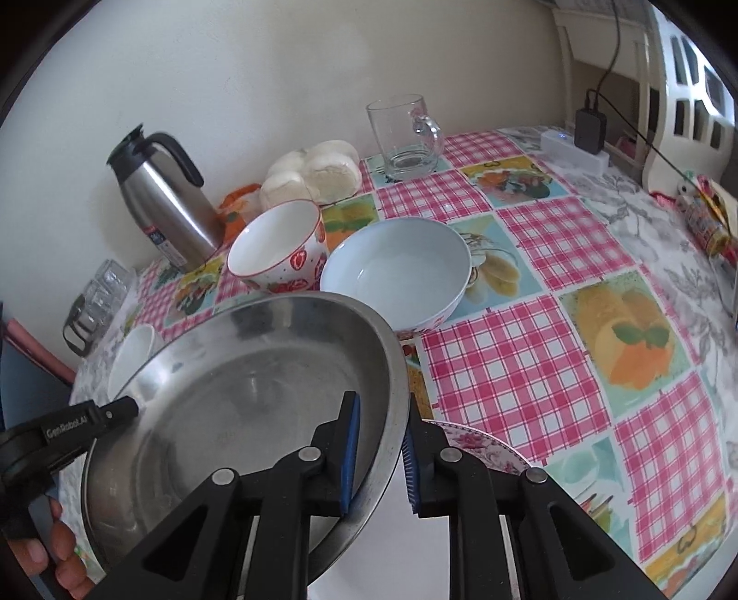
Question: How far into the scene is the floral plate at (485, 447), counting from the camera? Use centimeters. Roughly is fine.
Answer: about 15cm

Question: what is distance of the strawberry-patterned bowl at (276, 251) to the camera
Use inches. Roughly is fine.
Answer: about 13in

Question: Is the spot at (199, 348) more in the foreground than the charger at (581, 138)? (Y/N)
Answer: Y

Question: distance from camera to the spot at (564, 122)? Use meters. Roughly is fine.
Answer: about 0.40m

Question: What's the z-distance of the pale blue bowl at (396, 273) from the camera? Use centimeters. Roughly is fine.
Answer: about 24cm

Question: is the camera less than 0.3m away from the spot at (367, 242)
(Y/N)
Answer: Y

